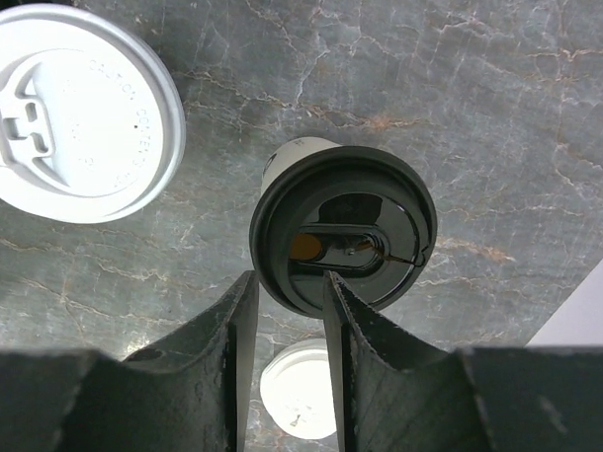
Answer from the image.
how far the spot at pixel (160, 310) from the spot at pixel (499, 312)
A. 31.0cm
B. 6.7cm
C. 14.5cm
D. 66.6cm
A.
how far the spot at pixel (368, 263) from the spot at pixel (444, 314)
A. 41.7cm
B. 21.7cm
B.
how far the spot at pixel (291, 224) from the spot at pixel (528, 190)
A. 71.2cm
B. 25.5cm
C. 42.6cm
B.
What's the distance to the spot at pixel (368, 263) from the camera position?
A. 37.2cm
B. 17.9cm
B.
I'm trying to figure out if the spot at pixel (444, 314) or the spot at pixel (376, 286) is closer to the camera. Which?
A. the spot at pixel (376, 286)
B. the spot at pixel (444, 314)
A.
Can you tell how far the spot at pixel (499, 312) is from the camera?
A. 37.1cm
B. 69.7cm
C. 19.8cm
A.
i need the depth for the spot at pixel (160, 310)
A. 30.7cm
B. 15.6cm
A.
